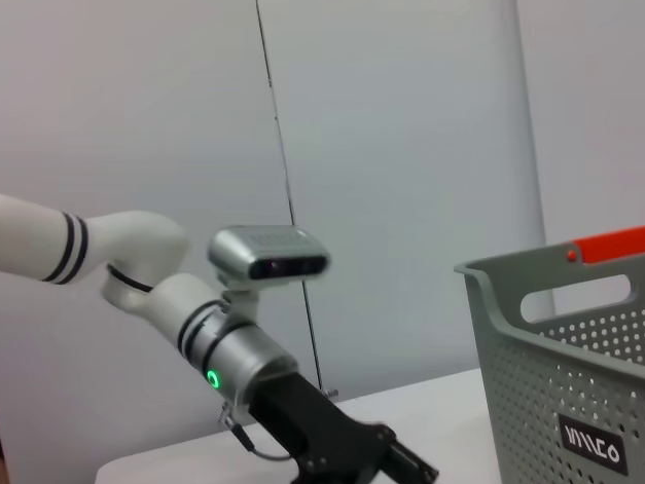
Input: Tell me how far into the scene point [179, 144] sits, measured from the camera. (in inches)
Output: The camera is 32.2 in from point [179, 144].
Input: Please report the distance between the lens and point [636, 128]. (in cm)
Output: It's roughly 71.1 cm from the lens.
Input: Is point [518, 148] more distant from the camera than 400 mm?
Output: yes
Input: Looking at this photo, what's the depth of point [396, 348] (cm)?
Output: The depth is 89.2 cm.
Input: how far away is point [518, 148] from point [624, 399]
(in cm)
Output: roughly 62.7 cm
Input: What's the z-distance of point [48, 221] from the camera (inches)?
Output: I'd estimate 19.5 in.
